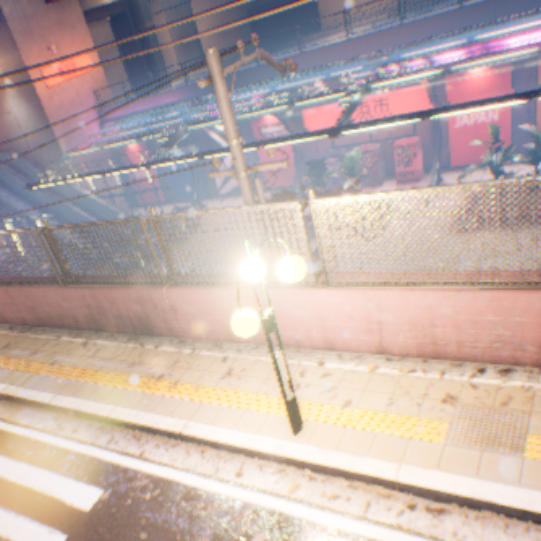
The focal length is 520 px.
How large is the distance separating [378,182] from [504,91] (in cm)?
652

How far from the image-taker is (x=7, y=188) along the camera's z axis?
1326 inches

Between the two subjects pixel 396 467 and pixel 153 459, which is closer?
pixel 396 467

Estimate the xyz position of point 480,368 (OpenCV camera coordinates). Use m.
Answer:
(2.40, 1.21, 6.51)

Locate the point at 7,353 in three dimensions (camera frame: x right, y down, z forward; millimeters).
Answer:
(-5397, 1700, 9754)

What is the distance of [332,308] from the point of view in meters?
7.06

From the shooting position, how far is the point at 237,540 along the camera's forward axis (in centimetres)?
516

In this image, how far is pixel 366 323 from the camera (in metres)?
6.96

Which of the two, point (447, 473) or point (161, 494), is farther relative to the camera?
point (161, 494)

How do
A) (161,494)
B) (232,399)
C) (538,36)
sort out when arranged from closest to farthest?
(161,494)
(232,399)
(538,36)

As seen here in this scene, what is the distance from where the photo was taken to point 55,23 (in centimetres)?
3370

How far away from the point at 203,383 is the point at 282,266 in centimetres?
288

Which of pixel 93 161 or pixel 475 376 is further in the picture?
pixel 93 161

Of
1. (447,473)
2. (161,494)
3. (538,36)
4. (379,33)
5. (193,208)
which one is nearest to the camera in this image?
(447,473)

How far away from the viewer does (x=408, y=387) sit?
649 cm

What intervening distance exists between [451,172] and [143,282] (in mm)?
24101

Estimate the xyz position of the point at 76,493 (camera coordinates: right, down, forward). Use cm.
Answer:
(-254, 294, 618)

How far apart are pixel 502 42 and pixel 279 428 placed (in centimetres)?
2468

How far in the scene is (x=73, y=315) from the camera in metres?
9.66

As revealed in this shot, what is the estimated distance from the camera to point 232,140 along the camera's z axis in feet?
29.2

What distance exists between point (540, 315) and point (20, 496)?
6711 millimetres

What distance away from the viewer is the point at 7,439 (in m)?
7.51

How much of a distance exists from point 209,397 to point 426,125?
24.8 metres
